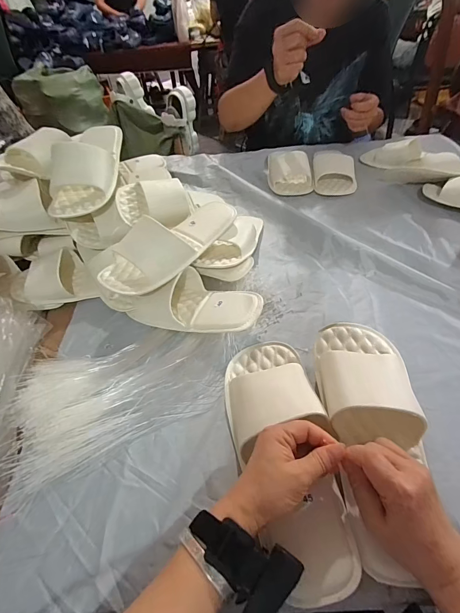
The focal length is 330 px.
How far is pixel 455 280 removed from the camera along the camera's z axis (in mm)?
541

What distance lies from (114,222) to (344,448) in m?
0.504

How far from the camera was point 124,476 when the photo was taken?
0.386 metres

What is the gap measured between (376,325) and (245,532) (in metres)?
0.347

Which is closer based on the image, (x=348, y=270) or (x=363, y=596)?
(x=363, y=596)

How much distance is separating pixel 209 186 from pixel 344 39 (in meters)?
0.524

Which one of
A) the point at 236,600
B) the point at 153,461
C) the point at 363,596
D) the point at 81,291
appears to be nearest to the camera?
the point at 236,600

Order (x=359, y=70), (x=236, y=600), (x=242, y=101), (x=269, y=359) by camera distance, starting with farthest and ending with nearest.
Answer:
(x=359, y=70) > (x=242, y=101) > (x=269, y=359) > (x=236, y=600)

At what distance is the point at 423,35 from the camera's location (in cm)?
185.3

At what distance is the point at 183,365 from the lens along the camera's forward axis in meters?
0.474

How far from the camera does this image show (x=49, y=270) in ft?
1.839

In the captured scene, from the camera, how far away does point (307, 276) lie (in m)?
0.582

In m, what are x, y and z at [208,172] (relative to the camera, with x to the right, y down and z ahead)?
(-0.054, -0.333, 0.827)

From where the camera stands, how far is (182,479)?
0.379 m

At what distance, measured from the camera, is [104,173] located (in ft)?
1.985

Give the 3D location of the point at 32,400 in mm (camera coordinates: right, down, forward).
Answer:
(-262, 125, 441)

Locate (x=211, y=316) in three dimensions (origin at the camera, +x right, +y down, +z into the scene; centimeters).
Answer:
(-2.7, 1.4, 49.6)

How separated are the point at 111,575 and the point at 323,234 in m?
0.582

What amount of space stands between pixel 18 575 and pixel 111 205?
51.7 centimetres

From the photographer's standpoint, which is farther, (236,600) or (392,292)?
(392,292)

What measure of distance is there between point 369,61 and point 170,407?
3.432 feet

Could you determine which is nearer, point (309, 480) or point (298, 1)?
point (309, 480)

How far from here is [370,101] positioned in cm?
78.7
